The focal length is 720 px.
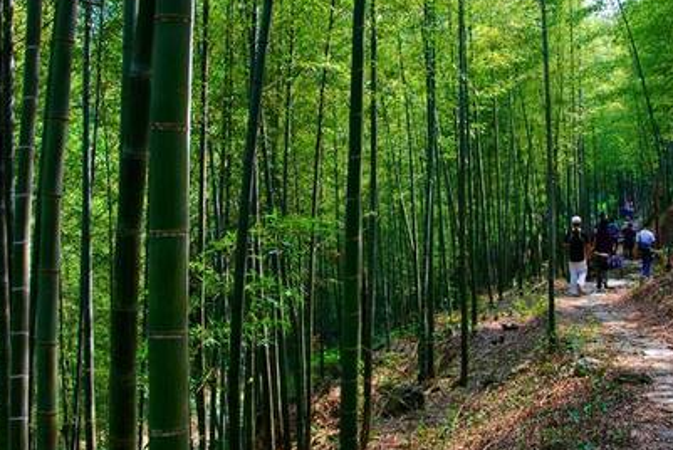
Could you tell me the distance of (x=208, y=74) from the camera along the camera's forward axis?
7.39 meters

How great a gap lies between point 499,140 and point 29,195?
1389 centimetres

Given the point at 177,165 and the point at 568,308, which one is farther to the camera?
the point at 568,308

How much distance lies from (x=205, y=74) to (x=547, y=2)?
736 centimetres

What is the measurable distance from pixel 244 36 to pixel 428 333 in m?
5.24

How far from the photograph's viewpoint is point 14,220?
3.23 meters

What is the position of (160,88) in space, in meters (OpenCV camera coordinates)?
(-0.40, -0.32, 1.67)

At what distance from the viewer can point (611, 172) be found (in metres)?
32.7

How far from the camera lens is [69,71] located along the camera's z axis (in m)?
2.73

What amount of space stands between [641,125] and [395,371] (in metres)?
10.3

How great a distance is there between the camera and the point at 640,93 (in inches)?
636

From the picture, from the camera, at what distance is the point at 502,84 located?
12312 mm

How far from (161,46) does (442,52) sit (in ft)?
26.6

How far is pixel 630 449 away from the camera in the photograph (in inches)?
186

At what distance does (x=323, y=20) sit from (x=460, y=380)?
5220 millimetres

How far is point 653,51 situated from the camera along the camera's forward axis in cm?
1350

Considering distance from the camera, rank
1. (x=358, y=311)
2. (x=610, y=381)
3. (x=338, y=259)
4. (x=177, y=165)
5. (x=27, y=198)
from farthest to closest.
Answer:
1. (x=338, y=259)
2. (x=610, y=381)
3. (x=358, y=311)
4. (x=27, y=198)
5. (x=177, y=165)

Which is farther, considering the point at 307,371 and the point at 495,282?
the point at 495,282

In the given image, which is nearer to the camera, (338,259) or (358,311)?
(358,311)

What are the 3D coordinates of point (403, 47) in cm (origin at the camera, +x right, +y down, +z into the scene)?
(92, -243, 971)

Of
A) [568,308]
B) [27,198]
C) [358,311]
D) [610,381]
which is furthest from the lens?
[568,308]

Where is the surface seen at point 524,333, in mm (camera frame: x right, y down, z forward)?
(2804, 1608, 10670)

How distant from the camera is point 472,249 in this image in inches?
529
